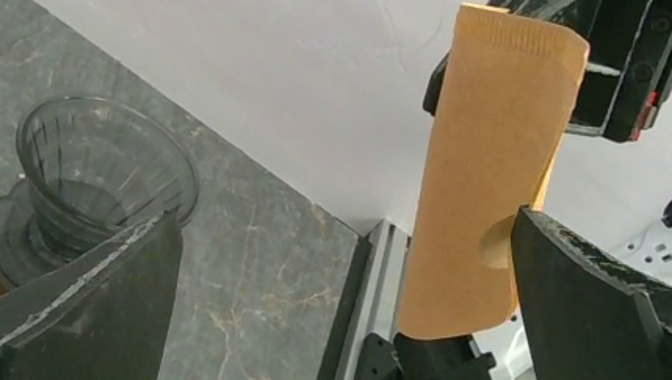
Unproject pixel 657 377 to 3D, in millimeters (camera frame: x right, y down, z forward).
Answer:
(38, 22, 80)

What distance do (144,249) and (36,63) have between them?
661 millimetres

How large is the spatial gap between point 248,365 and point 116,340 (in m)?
0.524

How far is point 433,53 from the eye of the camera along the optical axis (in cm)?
76.8

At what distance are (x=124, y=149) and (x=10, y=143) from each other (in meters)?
0.266

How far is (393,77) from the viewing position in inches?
31.13

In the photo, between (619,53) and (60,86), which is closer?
(619,53)

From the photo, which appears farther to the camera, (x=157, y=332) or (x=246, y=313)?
(x=246, y=313)

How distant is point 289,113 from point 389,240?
206mm

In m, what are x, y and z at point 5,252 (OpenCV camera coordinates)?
(-0.183, 0.034, 0.383)

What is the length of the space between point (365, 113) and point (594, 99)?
587 mm

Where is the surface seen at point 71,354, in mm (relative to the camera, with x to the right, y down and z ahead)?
(-35, 22, 93)

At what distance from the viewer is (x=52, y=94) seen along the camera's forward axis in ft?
2.260

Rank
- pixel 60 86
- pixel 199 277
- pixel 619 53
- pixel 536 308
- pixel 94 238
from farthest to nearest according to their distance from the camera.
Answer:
pixel 60 86
pixel 199 277
pixel 94 238
pixel 619 53
pixel 536 308

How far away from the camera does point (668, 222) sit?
557 mm

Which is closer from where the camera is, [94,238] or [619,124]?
[619,124]

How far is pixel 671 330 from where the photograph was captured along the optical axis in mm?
82

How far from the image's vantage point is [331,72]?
0.803 metres

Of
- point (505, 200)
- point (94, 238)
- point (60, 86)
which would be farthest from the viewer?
point (60, 86)

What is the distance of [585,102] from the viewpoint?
0.243 m

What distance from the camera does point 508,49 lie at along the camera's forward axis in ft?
0.551

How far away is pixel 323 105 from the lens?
82.7 cm

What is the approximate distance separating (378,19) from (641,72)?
547 mm
